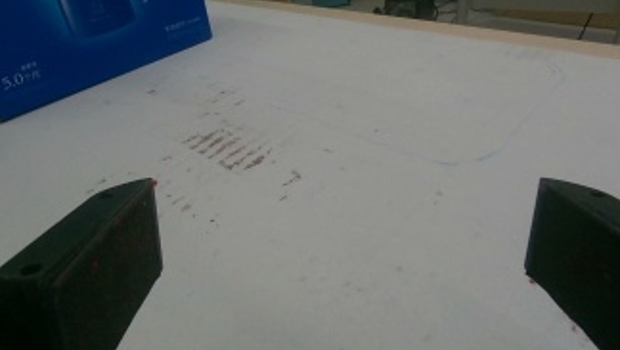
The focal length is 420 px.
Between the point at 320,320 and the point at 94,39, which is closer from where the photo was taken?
the point at 320,320

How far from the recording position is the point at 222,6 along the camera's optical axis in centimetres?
74.9

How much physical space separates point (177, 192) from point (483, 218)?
20.4 centimetres

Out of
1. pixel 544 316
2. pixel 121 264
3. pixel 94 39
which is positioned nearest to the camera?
pixel 121 264

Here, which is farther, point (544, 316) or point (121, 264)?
point (544, 316)

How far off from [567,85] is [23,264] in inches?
16.12

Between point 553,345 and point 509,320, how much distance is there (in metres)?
0.019

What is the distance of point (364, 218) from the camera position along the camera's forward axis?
0.254 meters

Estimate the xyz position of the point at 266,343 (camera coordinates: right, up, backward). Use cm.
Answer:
(-2.0, -7.8, -19.4)

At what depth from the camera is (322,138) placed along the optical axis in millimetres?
335

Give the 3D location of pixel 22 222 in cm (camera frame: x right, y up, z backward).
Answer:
(-20.5, -3.4, -29.2)

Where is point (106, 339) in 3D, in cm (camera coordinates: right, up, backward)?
(-3.6, -2.9, -7.4)

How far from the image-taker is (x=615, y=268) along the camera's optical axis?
0.075 metres

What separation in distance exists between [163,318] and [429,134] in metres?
0.226

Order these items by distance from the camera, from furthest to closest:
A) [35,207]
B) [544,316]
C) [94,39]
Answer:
[94,39], [35,207], [544,316]

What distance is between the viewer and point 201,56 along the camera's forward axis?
1.764 ft

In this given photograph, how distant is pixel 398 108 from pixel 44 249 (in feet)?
1.067

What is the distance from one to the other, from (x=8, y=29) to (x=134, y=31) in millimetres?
132

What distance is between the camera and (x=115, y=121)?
40.7 cm

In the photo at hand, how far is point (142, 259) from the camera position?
0.088m

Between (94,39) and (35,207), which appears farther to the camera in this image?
(94,39)

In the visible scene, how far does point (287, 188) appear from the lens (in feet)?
0.941

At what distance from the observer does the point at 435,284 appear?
210 millimetres
